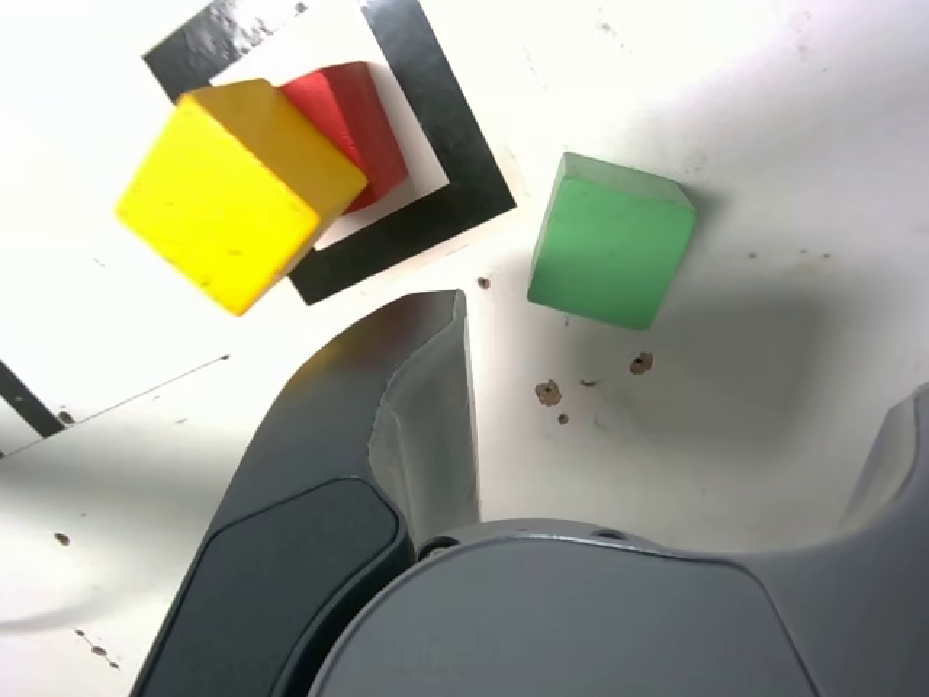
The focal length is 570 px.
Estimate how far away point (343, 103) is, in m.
0.16
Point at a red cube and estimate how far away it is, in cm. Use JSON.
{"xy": [337, 98], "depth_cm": 16.1}
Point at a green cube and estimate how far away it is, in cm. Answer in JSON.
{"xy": [617, 225], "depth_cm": 16.0}
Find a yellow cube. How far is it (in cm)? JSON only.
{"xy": [240, 185], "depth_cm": 13.1}
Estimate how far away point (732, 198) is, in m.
0.19
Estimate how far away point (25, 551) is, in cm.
35.9
